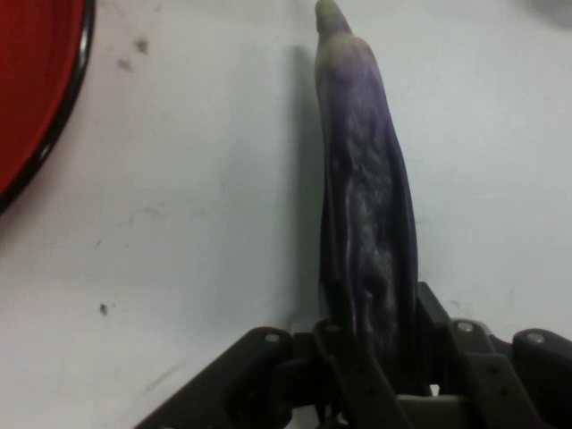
Input: Is the point at (160, 136) less than 10 centimetres out from the lens?
Output: No
Input: If you stretched a string from the point at (147, 86) straight to the point at (545, 218), how long would it be?
Output: 18.5 centimetres
Input: Estimate how far from the lens the point at (220, 129) is.
Output: 23.8 centimetres
Input: Find the depth of the point at (147, 86).
Output: 23.9 centimetres
Input: What's the depth to the point at (163, 14)?
Output: 24.3 centimetres
Input: Please tell me the depth of the point at (2, 392) as seen from the camera.
Output: 22.0 centimetres
Input: What depth would a depth sensor at the camera report for the point at (545, 218)?
Output: 24.2 centimetres
Input: How far away from the viewer does the point at (476, 204) sit?
Output: 24.1 centimetres
